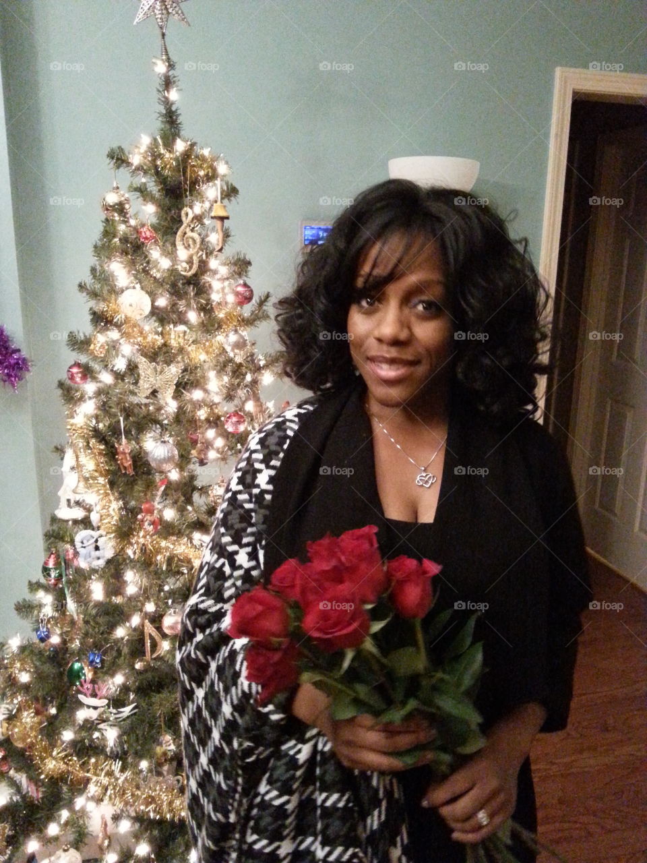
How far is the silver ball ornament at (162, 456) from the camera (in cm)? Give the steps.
Edges: (160, 439), (160, 472)
Real size ≈ 8.5 cm
Apparent size = 472 - 439 = 33 px
Focal length ≈ 580 px
Distance = focal length · real size / apparent size = 580 · 8.5 / 33 = 149.4 cm
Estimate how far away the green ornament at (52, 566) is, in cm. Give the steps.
Edges: (51, 550), (55, 586)
Real size ≈ 10.1 cm
Apparent size = √((55 - 51)² + (586 - 550)²) = 36 px
Distance = focal length · real size / apparent size = 580 · 10.1 / 36 = 162.7 cm
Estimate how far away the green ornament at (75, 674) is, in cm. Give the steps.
Edges: (77, 660), (77, 685)
Real size ≈ 6.6 cm
Apparent size = 685 - 660 = 25 px
Distance = focal length · real size / apparent size = 580 · 6.6 / 25 = 153.1 cm
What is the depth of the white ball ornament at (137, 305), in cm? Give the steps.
Edges: (137, 286), (137, 320)
Real size ≈ 8.5 cm
Apparent size = 320 - 286 = 34 px
Distance = focal length · real size / apparent size = 580 · 8.5 / 34 = 145.0 cm
